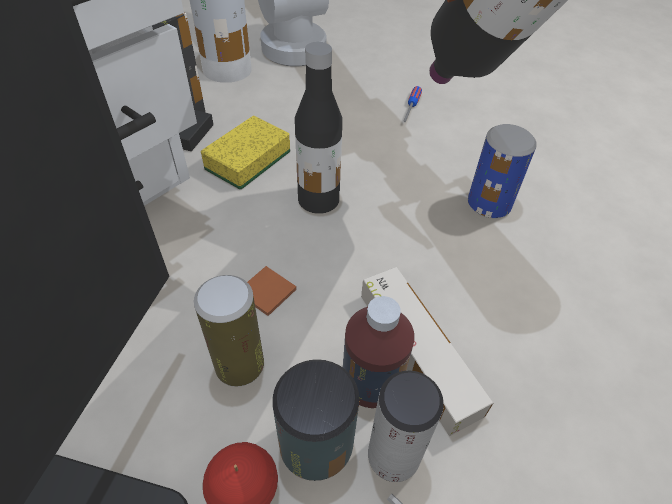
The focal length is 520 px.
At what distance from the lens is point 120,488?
0.487m

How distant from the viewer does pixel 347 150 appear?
2.719ft

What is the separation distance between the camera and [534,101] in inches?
36.94

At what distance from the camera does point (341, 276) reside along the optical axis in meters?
0.664

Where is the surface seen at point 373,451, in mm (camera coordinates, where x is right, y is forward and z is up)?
(35, 479, -185)

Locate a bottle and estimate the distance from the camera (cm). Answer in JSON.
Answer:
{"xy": [377, 347], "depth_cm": 47.4}

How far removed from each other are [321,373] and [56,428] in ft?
0.664

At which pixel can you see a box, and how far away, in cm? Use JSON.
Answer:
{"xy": [433, 353], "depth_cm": 55.3}

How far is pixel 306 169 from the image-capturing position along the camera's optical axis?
67.9 cm

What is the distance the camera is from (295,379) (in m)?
0.451

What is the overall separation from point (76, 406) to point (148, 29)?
1.370 feet

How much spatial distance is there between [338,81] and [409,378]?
67.9 cm

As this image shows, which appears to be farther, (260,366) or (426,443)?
(260,366)

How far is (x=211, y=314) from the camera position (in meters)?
0.464

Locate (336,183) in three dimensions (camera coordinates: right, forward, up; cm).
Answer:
(0.1, 70.9, 9.4)

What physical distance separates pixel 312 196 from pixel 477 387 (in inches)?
13.19

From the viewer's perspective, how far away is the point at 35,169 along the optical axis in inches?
12.26

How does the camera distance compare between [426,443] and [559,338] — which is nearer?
[426,443]

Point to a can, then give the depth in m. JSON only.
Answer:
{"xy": [316, 418], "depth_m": 0.429}

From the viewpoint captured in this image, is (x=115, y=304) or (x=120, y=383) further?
(x=120, y=383)
